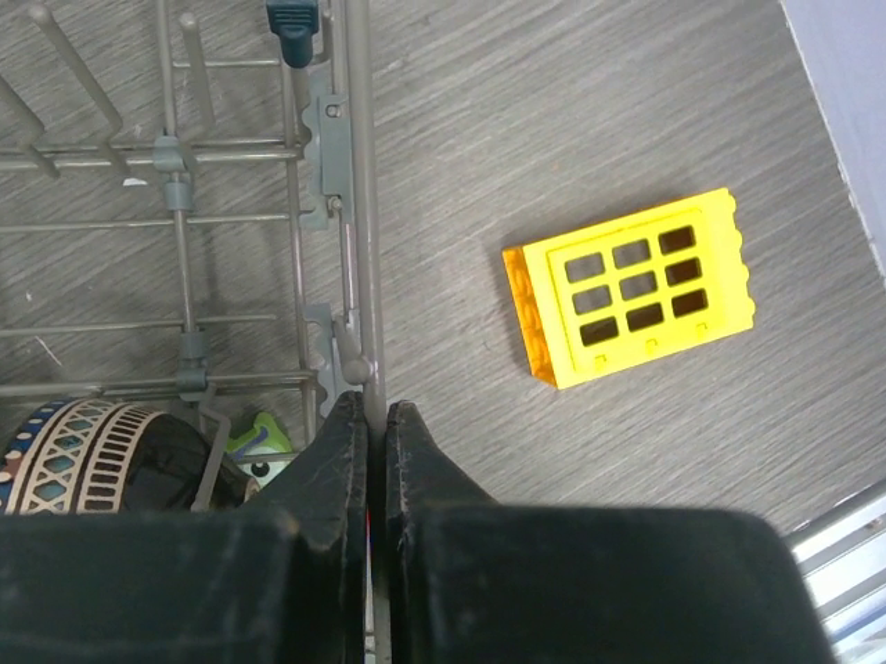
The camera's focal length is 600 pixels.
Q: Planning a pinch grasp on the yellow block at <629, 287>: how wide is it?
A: Around 6.3 cm.
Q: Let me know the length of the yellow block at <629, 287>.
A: Around 9.9 cm.
